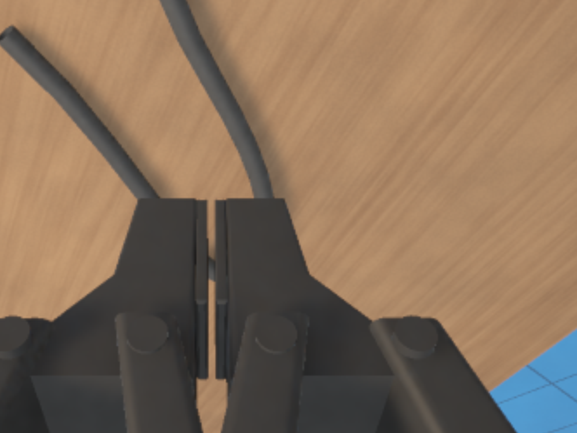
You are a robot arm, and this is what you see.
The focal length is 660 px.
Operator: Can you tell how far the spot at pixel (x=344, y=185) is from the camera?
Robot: Around 23.1 cm.
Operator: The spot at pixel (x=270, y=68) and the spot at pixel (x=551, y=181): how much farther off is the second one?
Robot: The spot at pixel (x=551, y=181) is 4.2 cm farther back.
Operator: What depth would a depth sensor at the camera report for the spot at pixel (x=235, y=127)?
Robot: It's roughly 20.0 cm from the lens.
